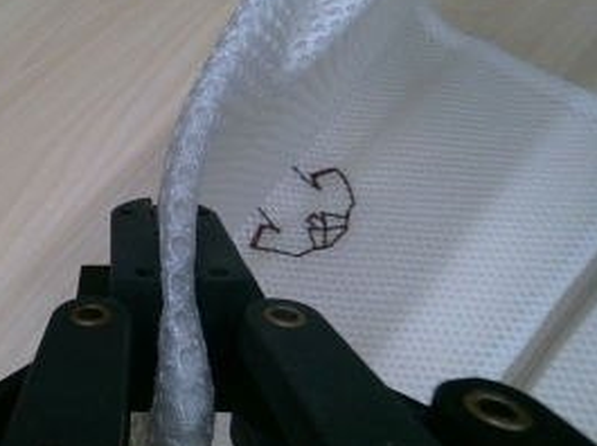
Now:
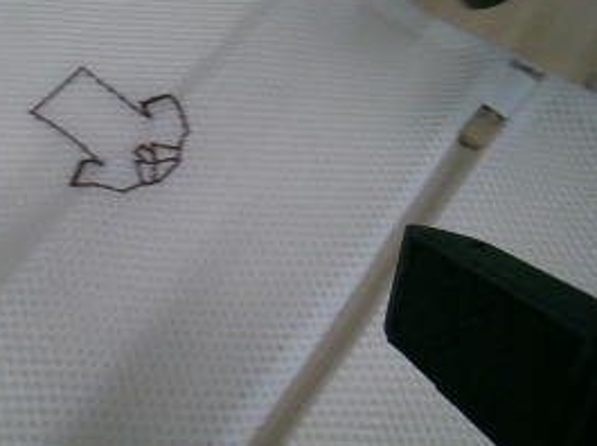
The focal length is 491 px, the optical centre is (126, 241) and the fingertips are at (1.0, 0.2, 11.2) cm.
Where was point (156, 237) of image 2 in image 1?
[329, 297]
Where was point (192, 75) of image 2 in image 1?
[357, 152]
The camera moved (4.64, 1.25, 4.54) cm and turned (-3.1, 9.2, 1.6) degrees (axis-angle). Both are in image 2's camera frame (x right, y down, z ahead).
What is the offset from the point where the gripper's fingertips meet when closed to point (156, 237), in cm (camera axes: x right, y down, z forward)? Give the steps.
Same point in image 1: (329, 297)
Lens distortion: small
With the camera's turn undone = (329, 297) rotated by (3.1, -9.2, -1.6) degrees = (242, 264)
Shift in x = 242 - 156 = 86 px
Pixels from centre = 242 - 126 = 116 px
Depth = (focal length * move right - pixels from centre * move ahead) / shift = (491 * 4.64 - 116 * 4.54) / 86 = (2278.24 - 526.64) / 86 = 1751.6 / 86 = 20.4 cm
Right of the camera = (x - centre x) * depth / focal length = (156 - 126) * 20.4 / 491 = 1.2 cm
Down from the camera = (y - centre y) * depth / focal length = (237 - 241) * 20.4 / 491 = -0.2 cm
From the fingertips = (right, down, depth) - fingertips = (1.2, -0.2, 20.4) - (1.0, 0.2, 11.2) = (0.2, -0.4, 9.2) cm
Between the fingers? no
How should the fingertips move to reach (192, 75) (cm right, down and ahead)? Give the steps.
Same point in image 1: (357, 152)
Lens distortion: small
With the camera's turn undone = (357, 152) rotated by (3.1, -9.2, -1.6) degrees = (266, 125)
Shift in x = 266 - 192 = 74 px
Pixels from centre = 266 - 126 = 140 px
Depth = (focal length * move right - pixels from centre * move ahead) / shift = (491 * 4.64 - 140 * 4.54) / 74 = (2278.24 - 635.6) / 74 = 1642.64 / 74 = 22.2 cm
Right of the camera = (x - centre x) * depth / focal length = (192 - 126) * 22.2 / 491 = 3.0 cm
Down from the camera = (y - centre y) * depth / focal length = (75 - 241) * 22.2 / 491 = -7.5 cm
From the fingertips = (right, down, depth) - fingertips = (3.0, -7.5, 22.2) - (1.0, 0.2, 11.2) = (2.0, -7.7, 11.0) cm
Between the fingers? no
